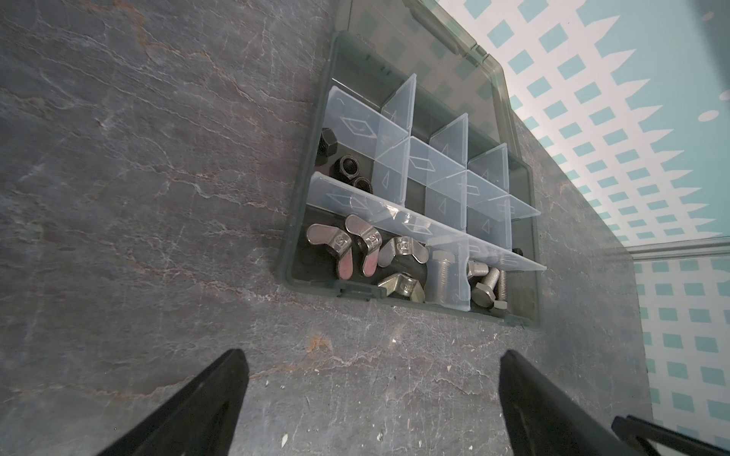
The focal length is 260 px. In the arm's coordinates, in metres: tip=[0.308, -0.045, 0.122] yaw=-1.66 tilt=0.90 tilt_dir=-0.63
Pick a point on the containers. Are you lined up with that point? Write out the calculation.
Containers: pixel (447, 135)
Going straight down, the gripper lands at: (281, 332)
Offset right in the image ≈ 0.158 m
Offset up in the image ≈ 0.185 m
Image right, in the arm's axes = (cos(yaw), sin(yaw)) = (cos(-1.66), sin(-1.66)) = (-0.089, -0.996)
Image up, in the arm's axes = (-sin(yaw), cos(yaw)) = (0.996, -0.089)
Move = offset right × image right + offset up × image up = 0.158 × (-0.089, -0.996) + 0.185 × (0.996, -0.089) = (0.170, -0.174) m
Target = tip + move = (0.308, -0.045) + (0.170, -0.174) = (0.478, -0.219) m
Distance to move = √(0.170² + (-0.174)²) = 0.243 m
Lined up (within 0.02 m)? 0.243 ≥ 0.02, so no
